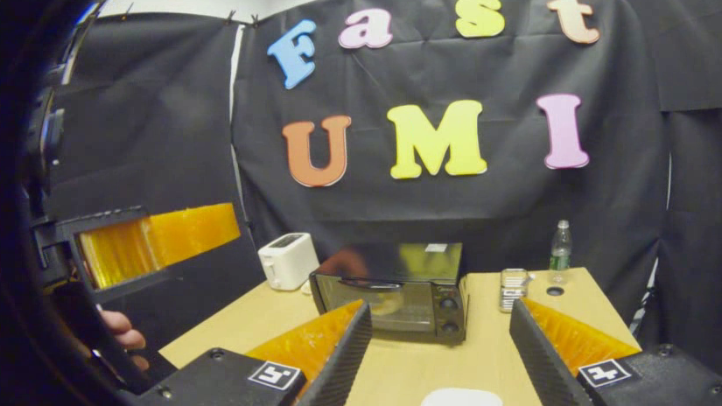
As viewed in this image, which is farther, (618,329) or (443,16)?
(443,16)

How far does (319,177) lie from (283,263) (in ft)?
1.367

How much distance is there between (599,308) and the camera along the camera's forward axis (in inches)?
18.55

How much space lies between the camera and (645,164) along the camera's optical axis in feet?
1.961

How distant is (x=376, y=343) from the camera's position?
0.612m

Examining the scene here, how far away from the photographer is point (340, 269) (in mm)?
645

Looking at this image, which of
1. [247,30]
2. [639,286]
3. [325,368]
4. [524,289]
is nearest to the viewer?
[325,368]

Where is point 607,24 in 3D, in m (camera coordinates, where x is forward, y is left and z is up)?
(0.534, -0.886, 0.828)

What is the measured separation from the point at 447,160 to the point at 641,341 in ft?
4.230

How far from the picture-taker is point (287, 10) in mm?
960

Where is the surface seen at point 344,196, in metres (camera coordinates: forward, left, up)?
(1.123, 0.068, 0.029)

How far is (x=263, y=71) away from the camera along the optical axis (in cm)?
102.7

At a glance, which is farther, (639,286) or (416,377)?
(639,286)

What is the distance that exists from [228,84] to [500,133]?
43.41 inches

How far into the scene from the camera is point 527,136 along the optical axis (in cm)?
80.9

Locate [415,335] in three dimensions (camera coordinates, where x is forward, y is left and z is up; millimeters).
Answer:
(594, -110, -363)

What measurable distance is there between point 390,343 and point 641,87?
1.303 m

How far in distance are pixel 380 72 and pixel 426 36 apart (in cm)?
24.6

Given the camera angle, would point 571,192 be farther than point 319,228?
No

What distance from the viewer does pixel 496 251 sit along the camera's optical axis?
0.921 metres

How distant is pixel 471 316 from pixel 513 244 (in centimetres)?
40.4

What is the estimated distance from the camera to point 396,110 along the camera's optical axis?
0.997m

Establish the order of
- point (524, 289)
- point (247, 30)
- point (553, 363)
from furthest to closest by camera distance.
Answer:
point (247, 30) → point (524, 289) → point (553, 363)
